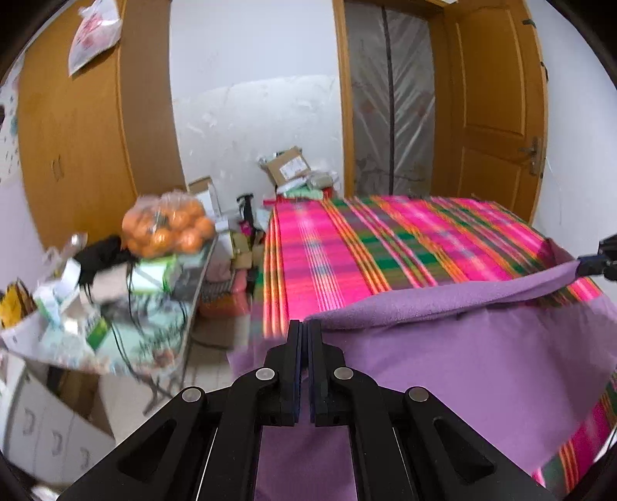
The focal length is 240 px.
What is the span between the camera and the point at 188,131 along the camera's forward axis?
42.39 inches

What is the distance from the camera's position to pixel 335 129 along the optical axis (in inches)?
46.99

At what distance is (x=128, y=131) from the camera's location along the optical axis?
597 mm

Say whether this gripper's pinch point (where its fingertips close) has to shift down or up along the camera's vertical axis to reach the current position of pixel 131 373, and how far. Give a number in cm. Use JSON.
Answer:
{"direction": "down", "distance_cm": 17.6}

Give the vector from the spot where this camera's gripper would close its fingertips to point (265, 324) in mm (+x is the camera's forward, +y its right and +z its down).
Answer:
(147, -50, 37)

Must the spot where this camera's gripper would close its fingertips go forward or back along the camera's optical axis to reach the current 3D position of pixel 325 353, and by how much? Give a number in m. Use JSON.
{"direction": "back", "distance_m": 0.040}

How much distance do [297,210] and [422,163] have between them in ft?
5.140

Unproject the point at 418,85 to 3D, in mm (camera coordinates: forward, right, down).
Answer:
(1265, 848, -1353)

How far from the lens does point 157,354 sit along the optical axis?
0.373 metres

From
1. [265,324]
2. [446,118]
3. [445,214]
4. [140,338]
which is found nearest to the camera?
[265,324]

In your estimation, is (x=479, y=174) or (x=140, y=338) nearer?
(x=140, y=338)

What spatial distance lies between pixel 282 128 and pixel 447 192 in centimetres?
126.1

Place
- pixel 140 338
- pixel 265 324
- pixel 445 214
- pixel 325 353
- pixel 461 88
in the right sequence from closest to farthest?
pixel 325 353 < pixel 265 324 < pixel 140 338 < pixel 445 214 < pixel 461 88

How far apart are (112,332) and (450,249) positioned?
75.9 centimetres

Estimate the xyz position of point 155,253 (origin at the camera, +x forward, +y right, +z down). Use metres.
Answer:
(0.605, -0.451, -0.033)

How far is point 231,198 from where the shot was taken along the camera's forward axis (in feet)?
4.404

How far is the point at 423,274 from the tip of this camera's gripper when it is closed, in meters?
0.275

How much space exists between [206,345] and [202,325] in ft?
0.526

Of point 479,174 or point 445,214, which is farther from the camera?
point 479,174

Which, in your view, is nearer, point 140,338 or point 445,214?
point 140,338

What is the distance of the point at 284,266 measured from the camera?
0.372 m

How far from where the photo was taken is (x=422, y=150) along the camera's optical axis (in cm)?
156.0

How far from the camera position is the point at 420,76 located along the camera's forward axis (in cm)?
122.0

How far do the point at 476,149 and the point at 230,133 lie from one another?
146.3 cm

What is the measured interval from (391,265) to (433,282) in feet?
0.240

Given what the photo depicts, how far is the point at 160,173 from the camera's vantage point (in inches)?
35.76

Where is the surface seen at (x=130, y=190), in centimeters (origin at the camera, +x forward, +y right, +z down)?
(68.5, -66.6, -28.1)
